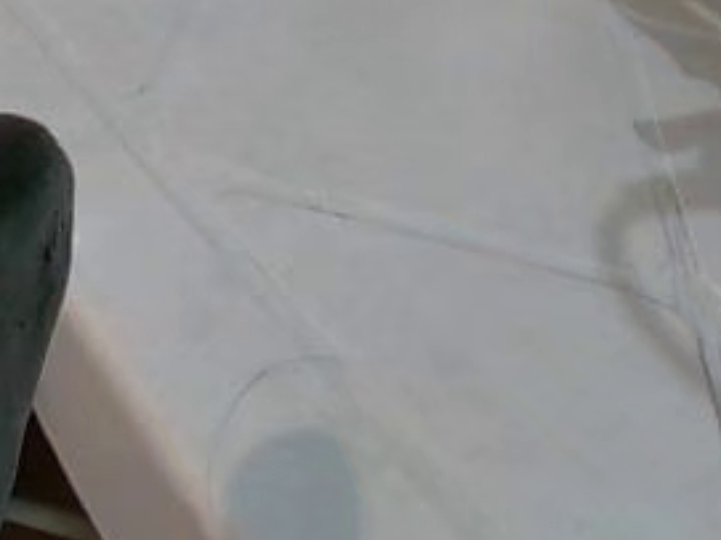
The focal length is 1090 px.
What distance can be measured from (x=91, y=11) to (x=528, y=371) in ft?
0.47

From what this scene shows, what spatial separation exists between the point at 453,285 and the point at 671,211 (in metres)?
0.06

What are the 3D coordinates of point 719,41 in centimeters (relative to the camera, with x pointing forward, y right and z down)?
(28.6, 9.7, -6.1)

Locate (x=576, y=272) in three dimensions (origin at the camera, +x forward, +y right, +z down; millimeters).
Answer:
(204, 40, 0)

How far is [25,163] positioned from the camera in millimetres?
89

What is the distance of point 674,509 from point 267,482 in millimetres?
60

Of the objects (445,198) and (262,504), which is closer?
(262,504)

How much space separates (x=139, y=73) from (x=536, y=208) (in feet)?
0.30

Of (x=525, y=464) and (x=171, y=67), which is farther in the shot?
(x=171, y=67)

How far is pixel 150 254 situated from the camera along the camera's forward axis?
19.3 cm

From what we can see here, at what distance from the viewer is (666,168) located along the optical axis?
23.5 centimetres

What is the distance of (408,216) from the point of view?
210 mm

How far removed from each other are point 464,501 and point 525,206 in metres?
0.08

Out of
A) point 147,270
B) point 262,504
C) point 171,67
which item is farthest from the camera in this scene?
point 171,67

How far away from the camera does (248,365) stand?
176 millimetres

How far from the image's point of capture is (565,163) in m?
0.23

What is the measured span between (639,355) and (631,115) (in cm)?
8.1

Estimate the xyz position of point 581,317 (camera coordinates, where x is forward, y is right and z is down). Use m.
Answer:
(0.194, 0.039, 0.008)

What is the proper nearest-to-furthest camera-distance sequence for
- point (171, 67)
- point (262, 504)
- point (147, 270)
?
point (262, 504) < point (147, 270) < point (171, 67)

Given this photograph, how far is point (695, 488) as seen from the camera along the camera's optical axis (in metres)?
0.17

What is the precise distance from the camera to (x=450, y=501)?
0.16 meters

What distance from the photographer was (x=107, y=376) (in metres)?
0.18
